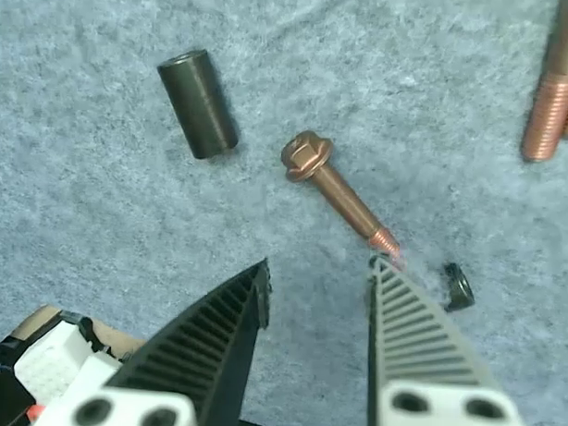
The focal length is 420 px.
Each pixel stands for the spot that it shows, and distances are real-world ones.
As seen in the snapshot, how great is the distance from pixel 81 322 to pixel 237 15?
188mm

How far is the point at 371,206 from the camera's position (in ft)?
0.543

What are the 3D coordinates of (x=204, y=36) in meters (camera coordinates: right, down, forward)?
(-0.027, -0.060, 0.142)

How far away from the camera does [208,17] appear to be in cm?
13.9

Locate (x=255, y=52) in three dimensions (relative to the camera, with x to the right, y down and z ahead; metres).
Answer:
(-0.010, -0.055, 0.142)

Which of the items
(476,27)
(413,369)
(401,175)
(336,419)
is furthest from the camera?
(336,419)

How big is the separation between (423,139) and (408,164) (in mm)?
10

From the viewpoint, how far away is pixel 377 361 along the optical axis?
82 millimetres

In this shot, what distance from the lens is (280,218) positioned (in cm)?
17.4

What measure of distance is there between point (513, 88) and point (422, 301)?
8.2 cm

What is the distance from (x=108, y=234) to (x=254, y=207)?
0.239 ft

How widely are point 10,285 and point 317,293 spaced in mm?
165

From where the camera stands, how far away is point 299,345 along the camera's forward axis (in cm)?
21.3

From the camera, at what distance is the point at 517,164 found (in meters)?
0.148

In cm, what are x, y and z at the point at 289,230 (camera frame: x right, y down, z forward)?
(0.2, 0.7, 17.7)

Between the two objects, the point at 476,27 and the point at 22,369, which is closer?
the point at 476,27

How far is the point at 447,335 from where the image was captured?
3.49 inches

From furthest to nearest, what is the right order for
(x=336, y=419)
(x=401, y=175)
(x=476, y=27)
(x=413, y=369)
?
(x=336, y=419), (x=401, y=175), (x=476, y=27), (x=413, y=369)

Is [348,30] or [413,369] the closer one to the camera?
[413,369]

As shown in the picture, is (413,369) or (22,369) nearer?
(413,369)

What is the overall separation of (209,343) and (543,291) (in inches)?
5.73

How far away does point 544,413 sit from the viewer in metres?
0.213

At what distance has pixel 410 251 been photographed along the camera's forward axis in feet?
0.569
